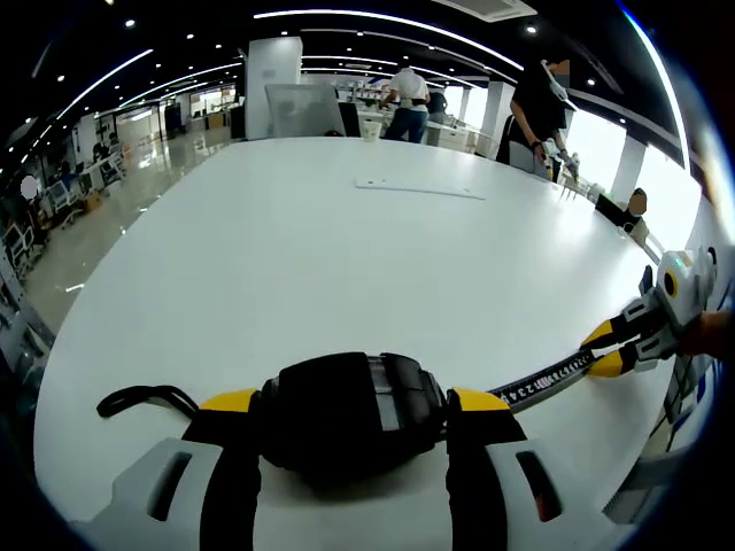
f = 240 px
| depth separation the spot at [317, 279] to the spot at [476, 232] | 0.117 m |
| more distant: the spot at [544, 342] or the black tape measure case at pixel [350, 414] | the spot at [544, 342] |
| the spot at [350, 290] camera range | 0.236 m |
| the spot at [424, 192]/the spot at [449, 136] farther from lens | the spot at [449, 136] |
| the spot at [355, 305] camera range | 0.222 m |
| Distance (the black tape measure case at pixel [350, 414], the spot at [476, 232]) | 0.366 m |
